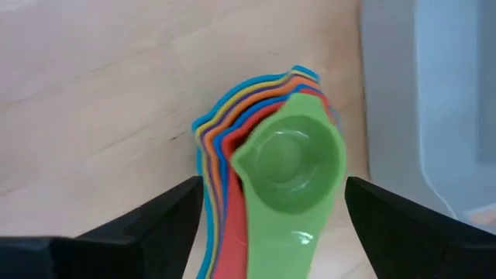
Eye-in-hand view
How much distance separates the camera from the nested measuring cups located at <270, 167>? Answer: 5.0 inches
